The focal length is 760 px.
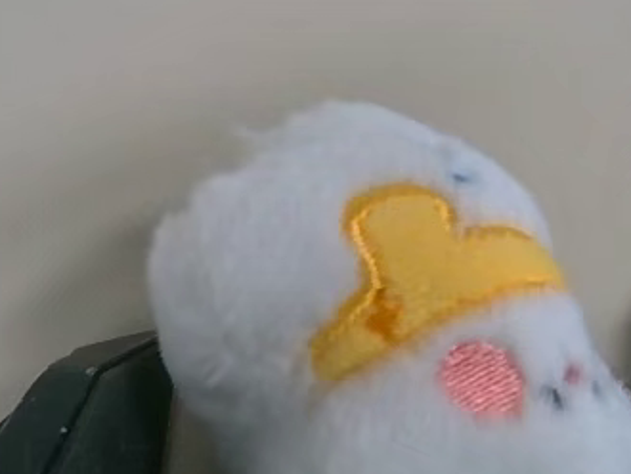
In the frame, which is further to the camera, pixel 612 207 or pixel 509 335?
pixel 612 207

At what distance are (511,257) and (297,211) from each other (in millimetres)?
24

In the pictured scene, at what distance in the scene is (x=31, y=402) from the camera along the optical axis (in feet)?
0.240

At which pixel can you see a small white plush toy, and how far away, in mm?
(408, 463), 70 mm

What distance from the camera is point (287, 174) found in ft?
0.291

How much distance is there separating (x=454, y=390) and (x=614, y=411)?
19 millimetres

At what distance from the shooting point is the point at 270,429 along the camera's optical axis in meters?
0.075

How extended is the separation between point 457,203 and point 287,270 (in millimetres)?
22

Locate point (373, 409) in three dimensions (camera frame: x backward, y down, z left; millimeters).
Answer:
(-73, 17, -6)

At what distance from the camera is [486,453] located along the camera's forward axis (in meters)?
0.071

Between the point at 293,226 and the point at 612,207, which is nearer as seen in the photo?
the point at 293,226

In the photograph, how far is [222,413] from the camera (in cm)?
7.8

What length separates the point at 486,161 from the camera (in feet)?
0.317

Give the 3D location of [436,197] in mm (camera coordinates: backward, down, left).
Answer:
(-88, -5, -14)

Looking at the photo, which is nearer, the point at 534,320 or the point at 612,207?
the point at 534,320

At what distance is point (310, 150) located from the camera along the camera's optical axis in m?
0.093

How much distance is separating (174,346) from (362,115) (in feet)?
0.129

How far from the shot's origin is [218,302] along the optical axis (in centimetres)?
8.0
